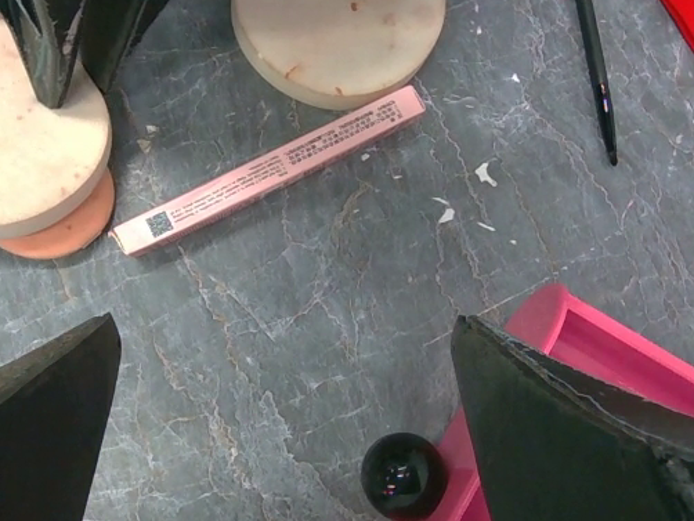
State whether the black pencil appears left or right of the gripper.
Right
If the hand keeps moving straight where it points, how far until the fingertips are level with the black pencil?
Approximately 16.5 centimeters
